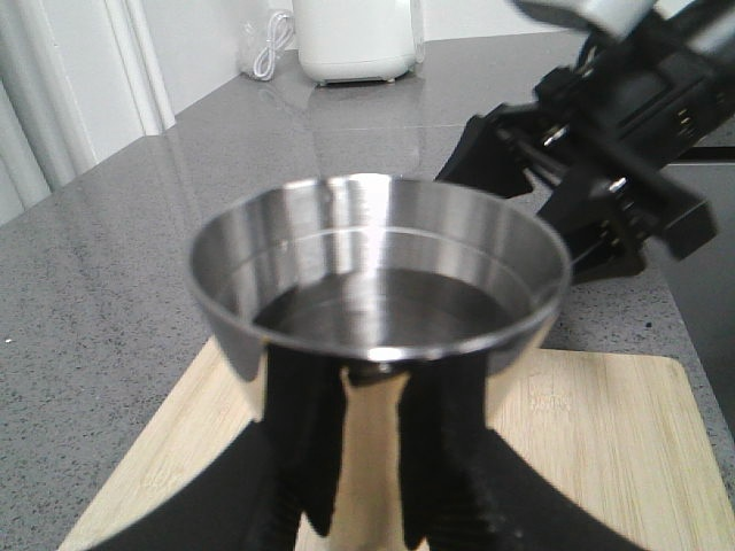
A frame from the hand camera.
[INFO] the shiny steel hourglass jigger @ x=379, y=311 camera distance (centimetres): 11
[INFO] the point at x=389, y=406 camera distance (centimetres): 6
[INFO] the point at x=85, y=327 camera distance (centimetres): 42
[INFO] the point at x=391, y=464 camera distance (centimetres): 7
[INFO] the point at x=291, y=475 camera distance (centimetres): 8
